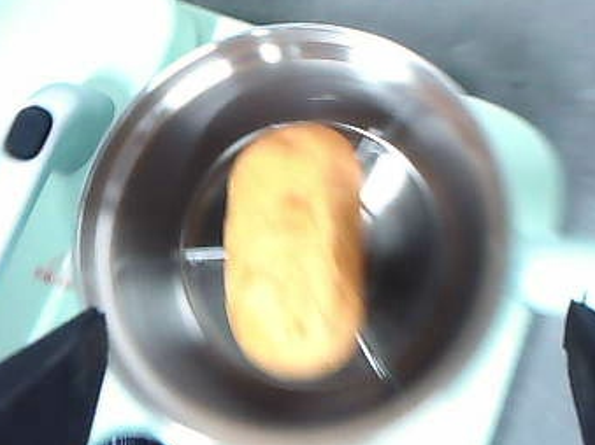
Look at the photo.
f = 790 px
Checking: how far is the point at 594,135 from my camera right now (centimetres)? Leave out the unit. 40.2
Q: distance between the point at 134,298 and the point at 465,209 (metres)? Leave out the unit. 0.124
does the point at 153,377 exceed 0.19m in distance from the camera Yes
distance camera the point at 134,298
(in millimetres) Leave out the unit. 295
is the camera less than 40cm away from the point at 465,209 Yes
